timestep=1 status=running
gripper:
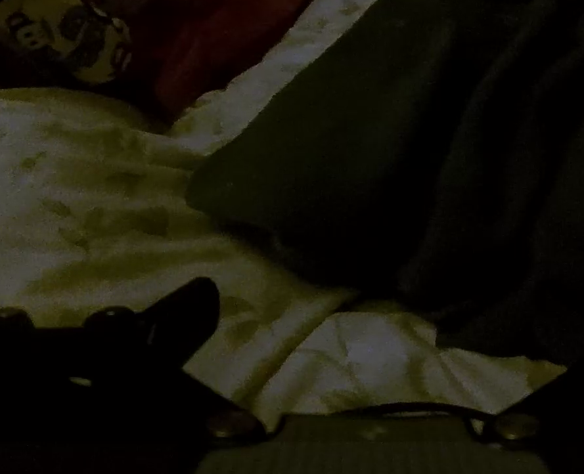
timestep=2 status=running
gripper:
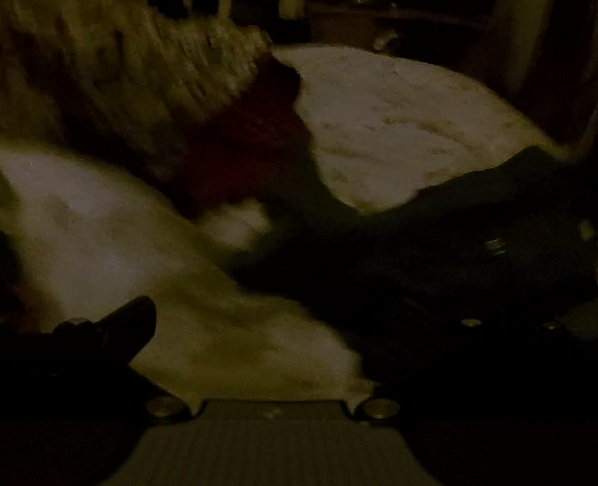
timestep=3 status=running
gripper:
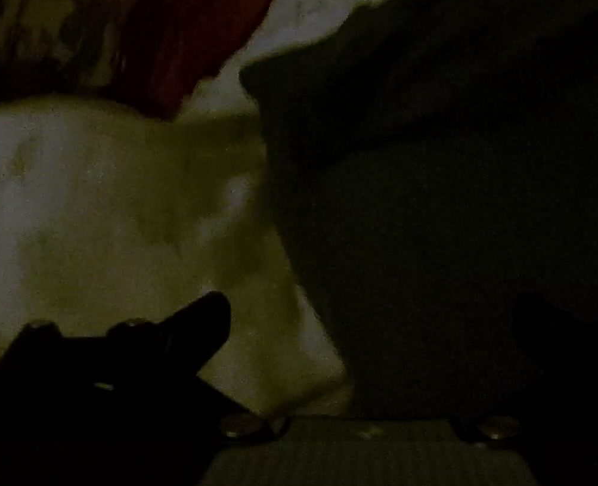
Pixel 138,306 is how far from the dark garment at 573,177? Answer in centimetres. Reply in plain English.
Measured point to point, the dark garment at 573,177 and pixel 138,306 are 25.3 cm apart.
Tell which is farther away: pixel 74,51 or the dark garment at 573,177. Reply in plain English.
Given pixel 74,51 and the dark garment at 573,177, the farther one from the lens is pixel 74,51.
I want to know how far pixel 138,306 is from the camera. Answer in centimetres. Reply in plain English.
The picture puts pixel 138,306 at a depth of 18.6 cm.
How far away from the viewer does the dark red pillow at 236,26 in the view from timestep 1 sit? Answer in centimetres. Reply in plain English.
The camera is separated from the dark red pillow at 236,26 in the view from timestep 1 by 56.3 cm.
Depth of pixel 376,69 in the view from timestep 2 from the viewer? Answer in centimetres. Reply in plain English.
The distance from the camera to pixel 376,69 in the view from timestep 2 is 101.9 cm.
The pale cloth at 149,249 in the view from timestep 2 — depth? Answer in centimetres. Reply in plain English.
The depth of the pale cloth at 149,249 in the view from timestep 2 is 26.2 cm.
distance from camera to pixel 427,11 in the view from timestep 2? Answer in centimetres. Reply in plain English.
Pixel 427,11 in the view from timestep 2 sits 175.0 cm from the camera.
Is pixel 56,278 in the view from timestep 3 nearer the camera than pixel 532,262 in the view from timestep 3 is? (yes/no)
yes
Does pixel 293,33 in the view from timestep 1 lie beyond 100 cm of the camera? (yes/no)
no
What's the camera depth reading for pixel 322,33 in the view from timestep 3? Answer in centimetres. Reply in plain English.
The camera sees pixel 322,33 in the view from timestep 3 at a depth of 48.1 cm.
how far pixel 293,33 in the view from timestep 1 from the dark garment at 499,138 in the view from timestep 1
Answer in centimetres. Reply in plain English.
The estimated distance from the dark garment at 499,138 in the view from timestep 1 to pixel 293,33 in the view from timestep 1 is 38.0 cm.
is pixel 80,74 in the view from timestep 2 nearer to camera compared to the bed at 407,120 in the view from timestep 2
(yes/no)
yes
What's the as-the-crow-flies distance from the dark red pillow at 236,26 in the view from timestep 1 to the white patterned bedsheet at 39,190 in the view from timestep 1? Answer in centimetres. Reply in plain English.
Going straight from the dark red pillow at 236,26 in the view from timestep 1 to the white patterned bedsheet at 39,190 in the view from timestep 1 covers 37.8 cm.
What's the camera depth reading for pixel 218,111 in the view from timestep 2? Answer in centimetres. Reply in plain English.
The camera's distance to pixel 218,111 in the view from timestep 2 comes out to 56.1 cm.
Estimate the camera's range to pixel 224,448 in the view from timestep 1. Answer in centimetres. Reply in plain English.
The distance between the lens and pixel 224,448 in the view from timestep 1 is 6.7 cm.
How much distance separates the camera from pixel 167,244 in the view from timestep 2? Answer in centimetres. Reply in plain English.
Pixel 167,244 in the view from timestep 2 appears at a camera distance of 28.4 cm.
